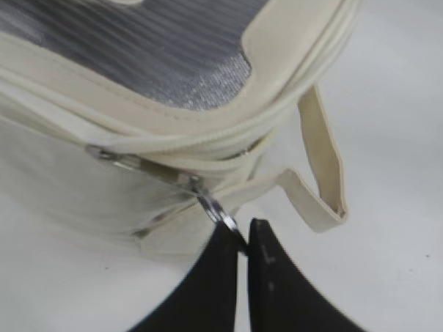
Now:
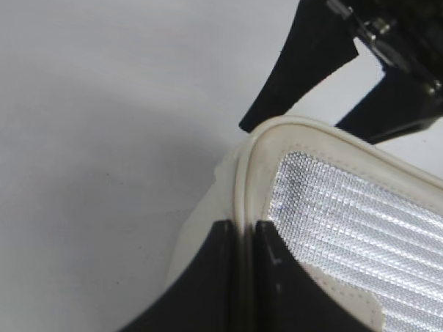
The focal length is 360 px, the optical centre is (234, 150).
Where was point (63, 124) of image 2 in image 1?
out of view
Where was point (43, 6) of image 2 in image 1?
out of view
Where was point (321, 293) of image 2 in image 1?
on the gripper
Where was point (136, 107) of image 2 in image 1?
out of view
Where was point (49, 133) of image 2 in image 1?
out of view
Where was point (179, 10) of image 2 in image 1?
out of view
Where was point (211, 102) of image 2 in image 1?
out of view
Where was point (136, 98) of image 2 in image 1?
out of view
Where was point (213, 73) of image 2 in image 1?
out of view
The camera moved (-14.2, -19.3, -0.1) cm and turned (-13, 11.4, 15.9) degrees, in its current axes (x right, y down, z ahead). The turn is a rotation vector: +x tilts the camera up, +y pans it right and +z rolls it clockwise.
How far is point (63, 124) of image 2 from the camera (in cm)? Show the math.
Same point in image 1: out of view, so can't triangulate
Depth ~ 27.6 cm
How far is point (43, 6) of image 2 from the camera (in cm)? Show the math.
Same point in image 1: out of view, so can't triangulate
Depth ~ 30.8 cm
